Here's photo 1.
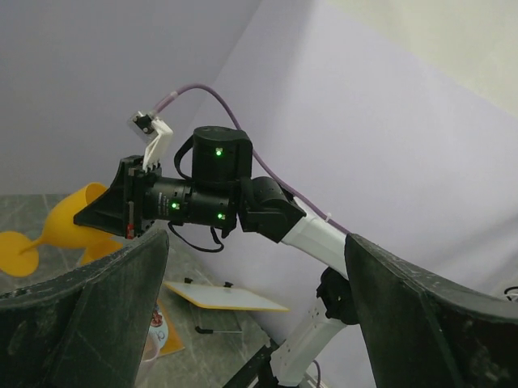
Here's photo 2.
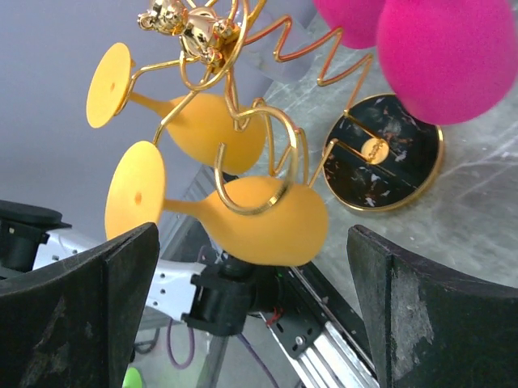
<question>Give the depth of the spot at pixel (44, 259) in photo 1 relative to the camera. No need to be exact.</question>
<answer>approx. 716 millimeters</answer>
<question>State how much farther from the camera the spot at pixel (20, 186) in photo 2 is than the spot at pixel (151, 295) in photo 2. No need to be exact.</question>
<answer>approx. 114 millimeters</answer>
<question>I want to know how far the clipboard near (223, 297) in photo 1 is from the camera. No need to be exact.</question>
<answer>approx. 820 millimeters</answer>
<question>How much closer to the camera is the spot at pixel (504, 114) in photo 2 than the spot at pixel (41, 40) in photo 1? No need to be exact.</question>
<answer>291 millimeters</answer>
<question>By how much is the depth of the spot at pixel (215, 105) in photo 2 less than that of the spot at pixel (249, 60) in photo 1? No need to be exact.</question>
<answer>685 millimeters</answer>
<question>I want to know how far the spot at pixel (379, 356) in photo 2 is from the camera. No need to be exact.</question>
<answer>approx. 109 millimeters</answer>
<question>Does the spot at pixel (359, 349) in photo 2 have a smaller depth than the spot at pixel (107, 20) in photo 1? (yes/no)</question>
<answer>yes</answer>
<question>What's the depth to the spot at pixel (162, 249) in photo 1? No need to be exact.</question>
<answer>approx. 140 millimeters</answer>
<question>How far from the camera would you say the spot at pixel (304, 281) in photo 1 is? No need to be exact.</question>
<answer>approx. 940 millimeters</answer>
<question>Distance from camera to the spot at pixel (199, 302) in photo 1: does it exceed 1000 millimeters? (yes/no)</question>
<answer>no</answer>
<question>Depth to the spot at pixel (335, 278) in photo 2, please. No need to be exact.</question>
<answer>approx. 431 millimeters</answer>
